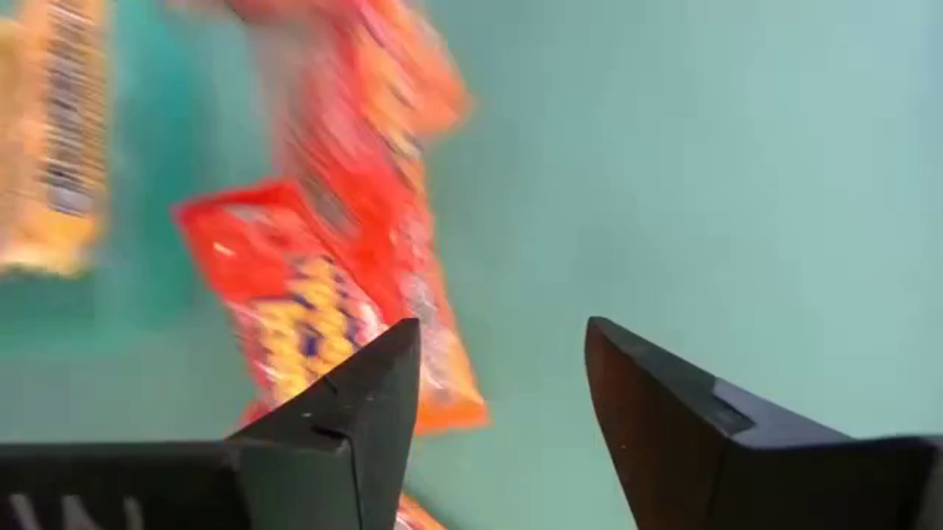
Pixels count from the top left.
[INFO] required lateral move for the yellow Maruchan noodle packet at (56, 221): left
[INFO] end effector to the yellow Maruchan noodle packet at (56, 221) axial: 0.09 m
